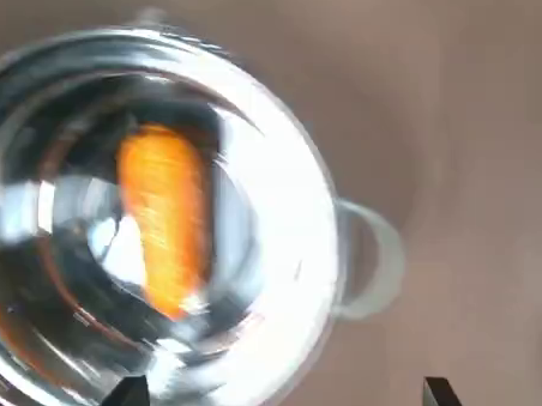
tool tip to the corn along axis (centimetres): 17
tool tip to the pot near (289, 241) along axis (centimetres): 19
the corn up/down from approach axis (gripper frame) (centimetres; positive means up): +3
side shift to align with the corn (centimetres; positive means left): +10
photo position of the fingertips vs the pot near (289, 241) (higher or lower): lower
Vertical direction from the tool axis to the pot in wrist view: up
